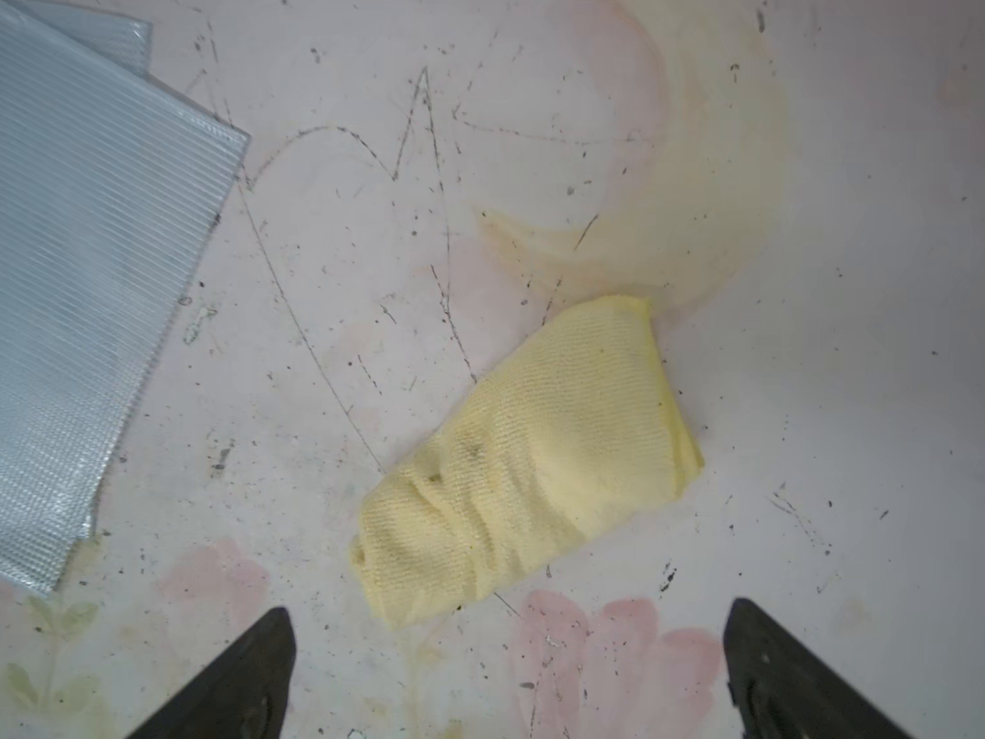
How long is the cloth from one end to the other? I need it in centimeters. Use a full sentence. The object referred to as the cloth is roughly 14.8 cm long.
What's the distance to the cloth from the camera position? I need it in centimeters. Use a full sentence. Relative to the camera, the cloth sits at a depth of 18.9 cm.
